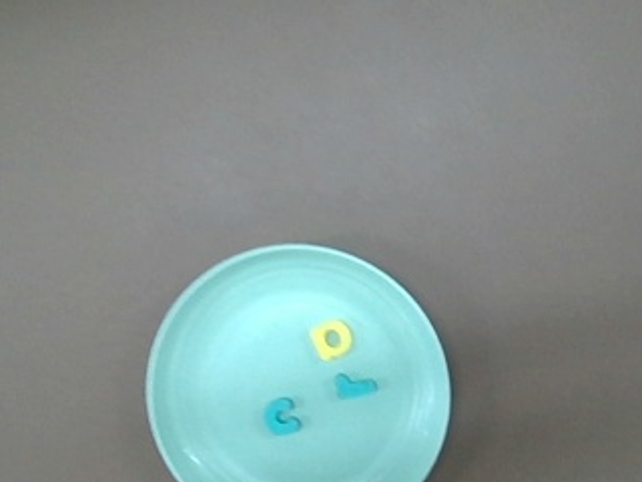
1. What is the depth value of the spot at (526, 73)? A rough figure will do. Write numbers in words.
Fifty-one centimetres.
2. Compute the norm of the vector from the spot at (516, 89) to the spot at (402, 382). A rough figure will do. Write numbers in words.
Twenty centimetres.
3. what depth is the spot at (532, 191) at
A rough figure will do. Write numbers in words.
Fifty-one centimetres.
